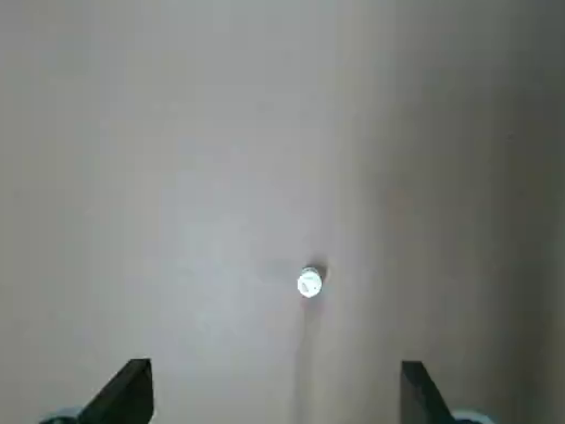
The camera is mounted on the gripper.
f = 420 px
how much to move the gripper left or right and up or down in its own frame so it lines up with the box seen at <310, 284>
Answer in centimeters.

Shift 1.3 cm to the right and 7.7 cm down.

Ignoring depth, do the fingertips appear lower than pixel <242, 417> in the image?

No.

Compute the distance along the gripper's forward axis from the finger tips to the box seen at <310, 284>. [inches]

About 16.4 in, forward only.

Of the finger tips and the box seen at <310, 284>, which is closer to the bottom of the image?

The finger tips are closer to the bottom edge than the box seen at <310, 284>.

